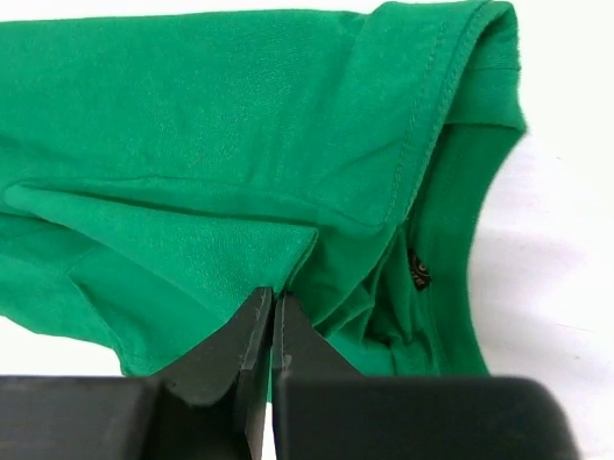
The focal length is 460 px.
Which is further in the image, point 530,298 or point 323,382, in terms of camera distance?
point 530,298

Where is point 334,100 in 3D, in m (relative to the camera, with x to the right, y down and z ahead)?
(0.010, -0.045, 0.161)

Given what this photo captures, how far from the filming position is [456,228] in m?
0.19

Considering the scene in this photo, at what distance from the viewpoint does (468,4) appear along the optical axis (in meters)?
0.15

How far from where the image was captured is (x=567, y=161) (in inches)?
6.64

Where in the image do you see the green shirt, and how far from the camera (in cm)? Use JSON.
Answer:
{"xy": [189, 162], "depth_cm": 18.6}

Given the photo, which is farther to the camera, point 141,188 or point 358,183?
point 141,188

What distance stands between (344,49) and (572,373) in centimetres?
16.7

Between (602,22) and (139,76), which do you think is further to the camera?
(139,76)

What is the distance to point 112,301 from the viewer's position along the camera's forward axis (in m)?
0.27

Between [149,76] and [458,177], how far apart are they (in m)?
0.13

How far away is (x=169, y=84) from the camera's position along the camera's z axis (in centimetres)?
18.5

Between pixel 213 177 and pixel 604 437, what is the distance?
208 mm

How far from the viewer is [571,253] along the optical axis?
0.18 m

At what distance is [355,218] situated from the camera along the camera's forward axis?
15.5 centimetres

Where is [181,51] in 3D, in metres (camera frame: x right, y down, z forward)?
(-0.050, -0.071, 0.183)

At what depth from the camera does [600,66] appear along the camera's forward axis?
6.13 inches

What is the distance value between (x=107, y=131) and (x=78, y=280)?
0.340 ft
